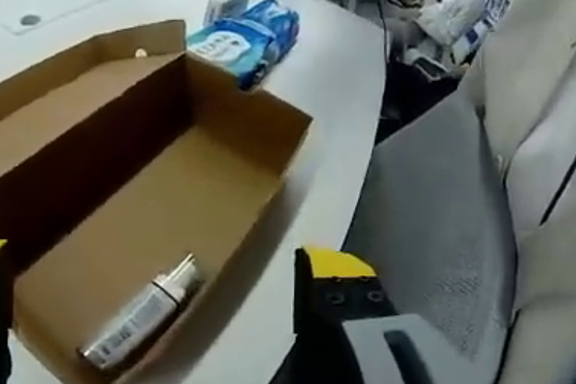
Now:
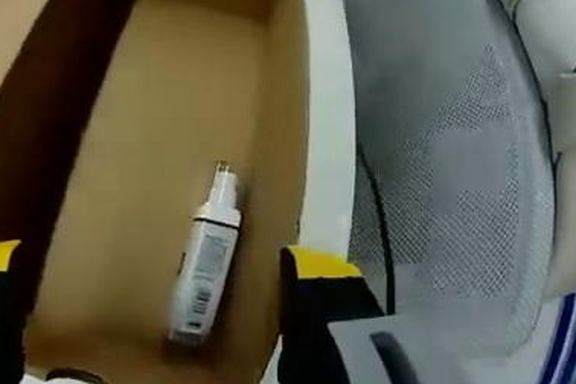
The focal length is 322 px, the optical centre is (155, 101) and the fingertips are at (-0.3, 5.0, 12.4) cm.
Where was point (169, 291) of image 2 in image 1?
[104, 320]
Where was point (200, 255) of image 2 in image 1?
[143, 306]
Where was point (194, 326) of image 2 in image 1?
[104, 352]
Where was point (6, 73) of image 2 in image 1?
[61, 135]
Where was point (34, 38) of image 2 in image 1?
[92, 121]
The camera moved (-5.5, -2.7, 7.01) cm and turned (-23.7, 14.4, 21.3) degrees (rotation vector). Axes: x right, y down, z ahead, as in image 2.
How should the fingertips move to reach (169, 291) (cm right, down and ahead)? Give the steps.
In image 1: (104, 320)
Lens distortion: too large to triangulate
Depth ≈ 18.3 cm
Right of the camera ≈ 0.9 cm
Down from the camera ≈ 12.4 cm
Offset = (right, down, depth) − fingertips = (0.9, 12.4, 18.3) − (-0.3, 5.0, 12.4) = (1.2, 7.4, 5.9) cm
Is that point where the fingertips would close? no
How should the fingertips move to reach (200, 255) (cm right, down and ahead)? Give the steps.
In image 1: (143, 306)
Lens distortion: too large to triangulate
Depth ≈ 17.2 cm
Right of the camera ≈ 2.6 cm
Down from the camera ≈ 9.0 cm
Offset = (right, down, depth) − fingertips = (2.6, 9.0, 17.2) − (-0.3, 5.0, 12.4) = (2.9, 4.0, 4.8) cm
Is that point where the fingertips would close? no
